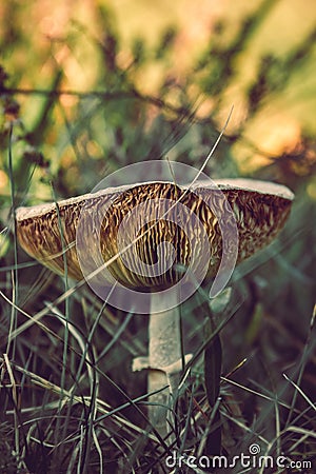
> The mushroom stem seen at (162, 358) width?
1.5 cm.
> Longest side of the mushroom cap — how long?
10.8 cm.
> What is the depth value of the mushroom cap?
30.4 cm.
> If I'm looking through this camera, how far away is the mushroom stem seen at (162, 358)?
35.6 cm.
